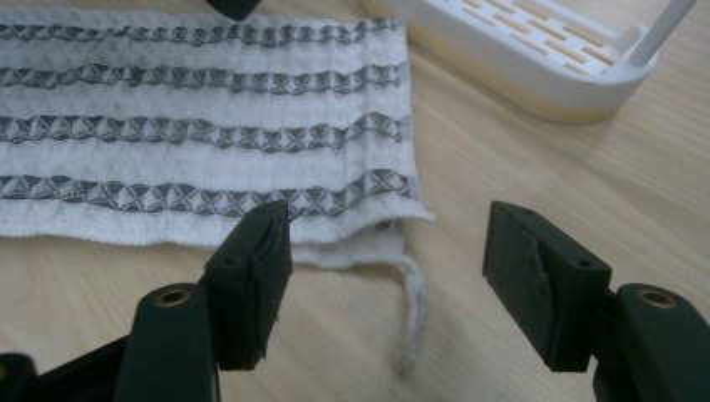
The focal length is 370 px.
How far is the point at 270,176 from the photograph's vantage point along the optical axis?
0.148 meters

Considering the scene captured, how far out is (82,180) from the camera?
0.145 meters

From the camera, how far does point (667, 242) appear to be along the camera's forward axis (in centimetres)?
14.1

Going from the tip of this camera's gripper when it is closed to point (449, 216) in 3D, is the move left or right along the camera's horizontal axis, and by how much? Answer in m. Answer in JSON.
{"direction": "right", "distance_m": 0.030}

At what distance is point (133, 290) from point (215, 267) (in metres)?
0.090

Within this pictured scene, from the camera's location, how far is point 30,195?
141 millimetres

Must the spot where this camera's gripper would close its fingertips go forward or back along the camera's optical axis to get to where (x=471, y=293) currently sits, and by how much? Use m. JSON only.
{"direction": "forward", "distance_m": 0.019}

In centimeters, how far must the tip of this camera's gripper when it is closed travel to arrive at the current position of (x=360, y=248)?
2.7

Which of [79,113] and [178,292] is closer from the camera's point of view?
[178,292]

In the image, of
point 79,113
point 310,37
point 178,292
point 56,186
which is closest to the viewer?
point 178,292

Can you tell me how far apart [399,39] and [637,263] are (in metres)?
0.141

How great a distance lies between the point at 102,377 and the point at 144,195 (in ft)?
0.317

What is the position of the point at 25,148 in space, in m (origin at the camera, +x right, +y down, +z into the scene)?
(-0.140, -0.022, 0.154)

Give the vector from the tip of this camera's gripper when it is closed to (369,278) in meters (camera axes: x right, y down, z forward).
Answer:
(-0.003, 0.022, 0.022)

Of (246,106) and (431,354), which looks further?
(246,106)

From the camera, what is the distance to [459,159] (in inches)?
6.38

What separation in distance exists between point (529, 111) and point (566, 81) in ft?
0.073

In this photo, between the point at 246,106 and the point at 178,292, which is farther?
the point at 246,106

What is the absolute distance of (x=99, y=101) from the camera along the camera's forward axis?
167 millimetres

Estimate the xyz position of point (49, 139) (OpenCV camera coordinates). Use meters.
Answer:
(-0.132, -0.026, 0.156)

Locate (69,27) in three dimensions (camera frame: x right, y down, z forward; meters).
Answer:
(-0.154, -0.094, 0.195)

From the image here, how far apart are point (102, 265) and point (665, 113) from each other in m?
0.259

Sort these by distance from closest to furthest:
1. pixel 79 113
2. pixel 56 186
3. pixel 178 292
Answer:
1. pixel 178 292
2. pixel 56 186
3. pixel 79 113

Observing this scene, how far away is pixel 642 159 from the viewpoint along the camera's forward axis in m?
0.162

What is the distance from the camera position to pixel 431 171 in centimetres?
15.8

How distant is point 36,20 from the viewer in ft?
0.652

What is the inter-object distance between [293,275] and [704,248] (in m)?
0.158
